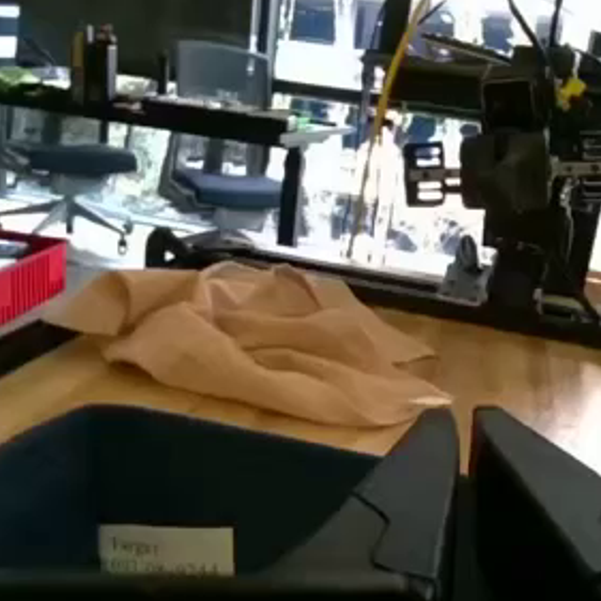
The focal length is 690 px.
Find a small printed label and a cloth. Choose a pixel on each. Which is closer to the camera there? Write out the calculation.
Small printed label: pixel (167, 550), depth ≈ 23.7 cm
Cloth: pixel (257, 336), depth ≈ 55.9 cm
Comparison: 23.7 < 55.9
Closer to the camera: small printed label
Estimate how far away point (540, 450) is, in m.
0.087
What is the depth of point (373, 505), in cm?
7.2
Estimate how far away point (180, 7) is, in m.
2.832
